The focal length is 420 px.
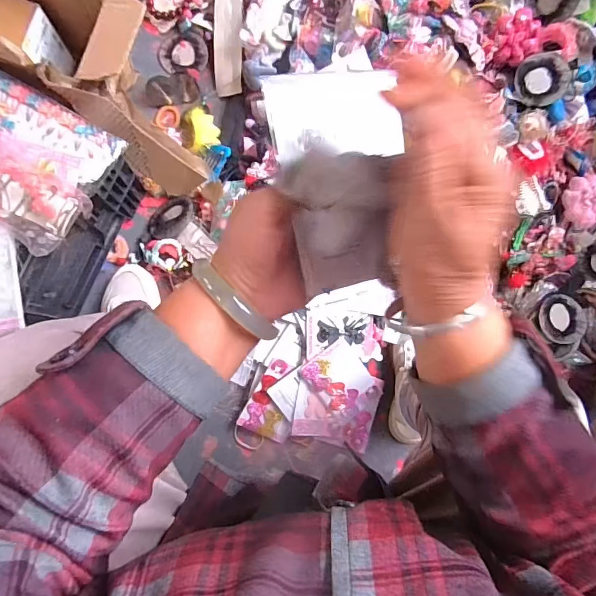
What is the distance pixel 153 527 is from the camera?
14.42 inches

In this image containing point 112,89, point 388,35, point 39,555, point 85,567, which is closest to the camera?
point 39,555

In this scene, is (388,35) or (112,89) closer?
(112,89)

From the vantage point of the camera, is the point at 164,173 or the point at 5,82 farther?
the point at 164,173

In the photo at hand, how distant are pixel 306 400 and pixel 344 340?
12.8 cm

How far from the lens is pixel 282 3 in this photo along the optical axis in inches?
31.24

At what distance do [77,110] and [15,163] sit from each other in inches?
5.33

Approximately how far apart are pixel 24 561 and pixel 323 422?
579 millimetres

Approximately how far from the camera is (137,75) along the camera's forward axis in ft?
2.803

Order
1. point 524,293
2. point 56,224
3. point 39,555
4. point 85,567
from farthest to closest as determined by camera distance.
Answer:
point 524,293 > point 56,224 > point 85,567 > point 39,555

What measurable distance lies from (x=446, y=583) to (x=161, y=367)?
0.200m

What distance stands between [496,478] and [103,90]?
716 mm

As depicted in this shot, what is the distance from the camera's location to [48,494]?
0.238 metres

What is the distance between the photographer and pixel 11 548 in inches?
8.53

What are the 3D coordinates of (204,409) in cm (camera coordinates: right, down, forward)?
(-6.2, 7.6, 28.4)

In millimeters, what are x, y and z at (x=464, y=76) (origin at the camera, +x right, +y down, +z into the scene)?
(297, -390, 721)

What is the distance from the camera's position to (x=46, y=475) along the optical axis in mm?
241

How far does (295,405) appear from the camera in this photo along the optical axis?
0.746 metres

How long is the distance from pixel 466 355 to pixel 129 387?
197mm

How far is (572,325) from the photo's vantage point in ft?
2.436

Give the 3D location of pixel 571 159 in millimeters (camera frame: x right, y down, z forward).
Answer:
(547, -275, 786)

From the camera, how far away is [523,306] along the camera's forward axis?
791mm

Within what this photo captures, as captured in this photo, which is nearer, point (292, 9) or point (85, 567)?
point (85, 567)
